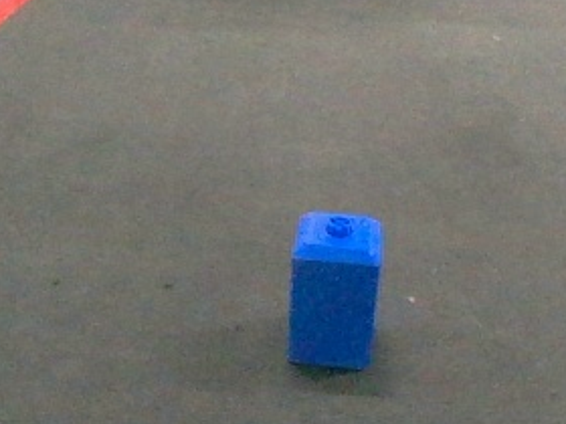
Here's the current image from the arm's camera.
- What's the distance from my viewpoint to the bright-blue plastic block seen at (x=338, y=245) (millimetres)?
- 419 mm.
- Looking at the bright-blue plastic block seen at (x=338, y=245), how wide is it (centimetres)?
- 4.4 cm.
